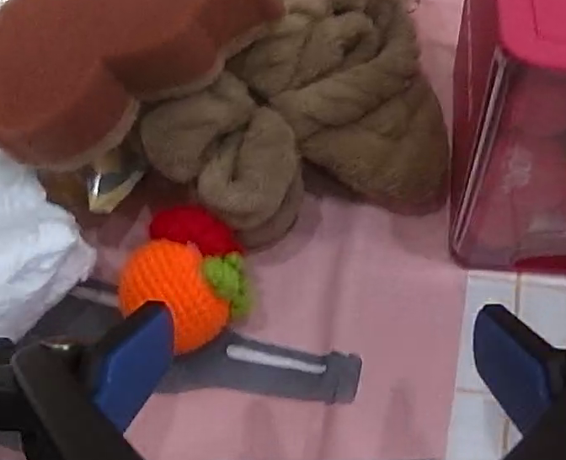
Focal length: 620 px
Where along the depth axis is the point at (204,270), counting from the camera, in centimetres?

21.7 centimetres

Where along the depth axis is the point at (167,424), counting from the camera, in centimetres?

22.2 centimetres

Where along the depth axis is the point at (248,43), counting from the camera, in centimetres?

22.2 centimetres

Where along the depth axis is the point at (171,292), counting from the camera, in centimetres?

21.2 centimetres

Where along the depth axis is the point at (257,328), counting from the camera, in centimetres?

24.2 centimetres

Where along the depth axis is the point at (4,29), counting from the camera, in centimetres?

22.0 centimetres

